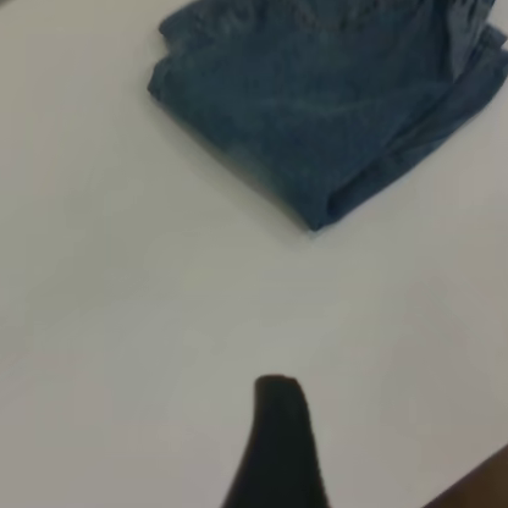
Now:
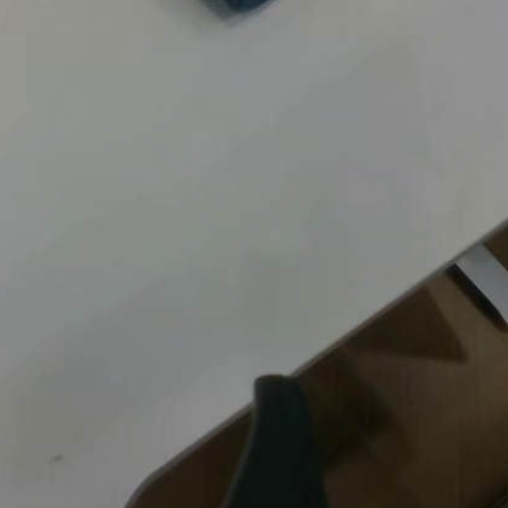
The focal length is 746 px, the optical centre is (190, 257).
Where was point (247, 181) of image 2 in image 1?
[327, 402]
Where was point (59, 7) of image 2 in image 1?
[162, 234]
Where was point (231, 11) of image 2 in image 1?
[309, 230]
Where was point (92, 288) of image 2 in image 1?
[203, 506]
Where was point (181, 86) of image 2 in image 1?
[267, 308]
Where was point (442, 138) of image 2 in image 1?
[495, 360]
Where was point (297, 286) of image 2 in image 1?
[374, 505]
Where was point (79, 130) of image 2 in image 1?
[185, 353]
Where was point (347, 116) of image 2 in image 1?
[411, 337]
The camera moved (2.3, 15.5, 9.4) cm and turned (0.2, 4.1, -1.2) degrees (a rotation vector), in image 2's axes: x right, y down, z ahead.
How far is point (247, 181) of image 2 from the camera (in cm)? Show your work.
Match in image 1: (327, 402)
Lens distortion: small
With the camera's turn undone = (327, 402) rotated by (-0.2, -4.1, 1.2) degrees = (269, 405)
Shift in y = 405 - 181 = 224 px
Pixels from centre = 405 - 257 = 148 px
Depth = (focal length * move down - pixels from centre * move ahead) / shift = (746 * 15.5 - 148 * 9.4) / 224 = (11563 - 1391.2) / 224 = 10171.8 / 224 = 45.4 cm
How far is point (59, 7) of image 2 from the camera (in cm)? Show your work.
Match in image 1: (162, 234)
Lens distortion: small
With the camera's turn undone = (162, 234) rotated by (-0.2, -4.1, 1.2) degrees = (109, 235)
Shift in y = 235 - 7 = 228 px
Pixels from centre = 235 - 257 = -22 px
Depth = (focal length * move down - pixels from centre * move ahead) / shift = (746 * 15.5 - (-22) * 9.4) / 228 = (11563 - (-206.8)) / 228 = 11769.8 / 228 = 51.6 cm
